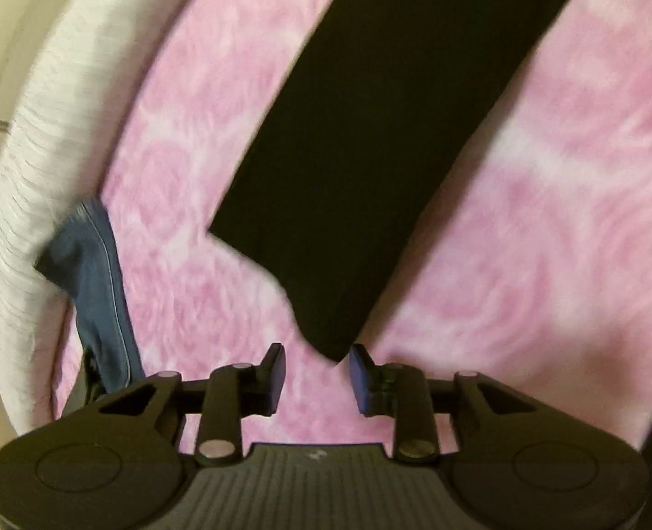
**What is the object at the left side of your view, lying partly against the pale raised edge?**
It looks like part of a blue denim garment with a line of light stitching.

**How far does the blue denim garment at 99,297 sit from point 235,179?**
~281 millimeters

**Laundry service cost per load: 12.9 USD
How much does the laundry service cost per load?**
12.9 USD per load

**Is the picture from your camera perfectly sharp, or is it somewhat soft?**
The picture is somewhat soft, with little fine detail visible in the fabric.

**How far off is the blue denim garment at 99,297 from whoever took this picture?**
~380 millimeters

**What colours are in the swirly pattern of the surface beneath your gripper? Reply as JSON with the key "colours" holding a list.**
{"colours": ["pink", "white"]}

